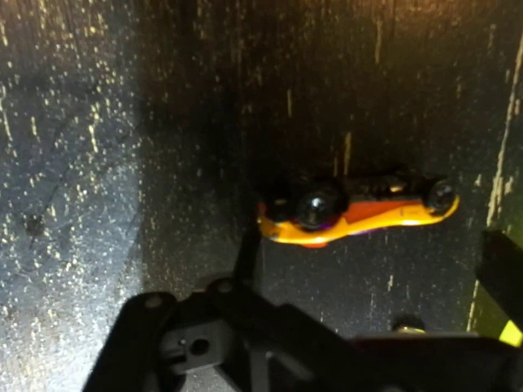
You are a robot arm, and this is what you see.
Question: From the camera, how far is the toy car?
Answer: 129 mm

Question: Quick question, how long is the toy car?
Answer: 69 mm

